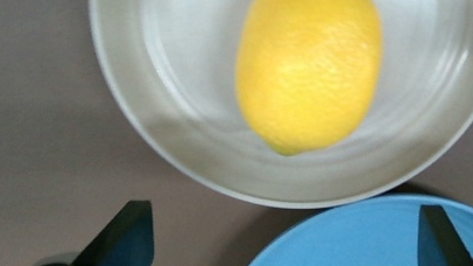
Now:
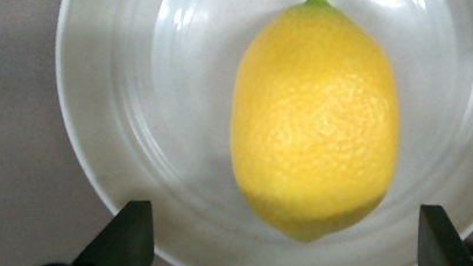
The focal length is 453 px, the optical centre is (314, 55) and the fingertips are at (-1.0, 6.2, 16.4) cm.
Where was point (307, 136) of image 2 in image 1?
[307, 64]
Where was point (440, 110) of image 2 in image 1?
[413, 68]
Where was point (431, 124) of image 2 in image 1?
[403, 78]
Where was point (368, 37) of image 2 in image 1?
out of view
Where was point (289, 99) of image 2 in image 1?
[296, 33]
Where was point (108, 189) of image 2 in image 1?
[121, 89]
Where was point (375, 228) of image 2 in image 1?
[342, 157]
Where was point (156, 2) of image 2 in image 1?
out of view
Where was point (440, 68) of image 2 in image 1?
[419, 33]
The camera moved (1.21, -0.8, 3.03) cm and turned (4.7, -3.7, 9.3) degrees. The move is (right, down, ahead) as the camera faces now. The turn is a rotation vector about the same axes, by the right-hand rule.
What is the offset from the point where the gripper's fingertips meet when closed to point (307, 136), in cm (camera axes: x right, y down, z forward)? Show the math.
In image 1: (307, 64)
Lens distortion: small
Corrected for the turn = (307, 64) rotated by (-4.7, 3.7, -9.3) degrees = (341, 100)
Parallax in y = 100 − 136 = -36 px
Pixels from centre = 100 − 55 = 45 px
Depth = (focal length × move down − pixels from centre × move ahead) ÷ parallax = (453 × (-0.8) − 45 × 3.03) ÷ (-36) = (-362.4 − 136.35) ÷ (-36) = -498.75 ÷ (-36) = 13.9 cm
Right of the camera = (x − centre x) × depth ÷ focal length = (307 − 314) × 13.9 ÷ 453 = -0.2 cm
Down from the camera = (y − centre y) × depth ÷ focal length = (136 − 55) × 13.9 ÷ 453 = 2.5 cm
Offset = (right, down, depth) − fingertips = (-0.2, 2.5, 13.9) − (-1.0, 6.2, 16.4) = (0.8, -3.7, -2.5) cm
Would the fingertips close on that exact spot? no
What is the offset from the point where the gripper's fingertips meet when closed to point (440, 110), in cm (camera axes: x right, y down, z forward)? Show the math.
In image 1: (413, 68)
Lens distortion: small
Corrected for the turn = (413, 68) rotated by (-4.7, 3.7, -9.3) degrees = (448, 87)
Parallax in y = 87 − 110 = -23 px
Pixels from centre = 87 − 55 = 32 px
Depth = (focal length × move down − pixels from centre × move ahead) ÷ parallax = (453 × (-0.8) − 32 × 3.03) ÷ (-23) = (-362.4 − 96.96) ÷ (-23) = -459.36 ÷ (-23) = 20.0 cm
Right of the camera = (x − centre x) × depth ÷ focal length = (440 − 314) × 20.0 ÷ 453 = 5.6 cm
Down from the camera = (y − centre y) × depth ÷ focal length = (110 − 55) × 20.0 ÷ 453 = 2.4 cm
Offset = (right, down, depth) − fingertips = (5.6, 2.4, 20.0) − (-1.0, 6.2, 16.4) = (6.6, -3.8, 3.6) cm
Would the fingertips close on that exact spot? no
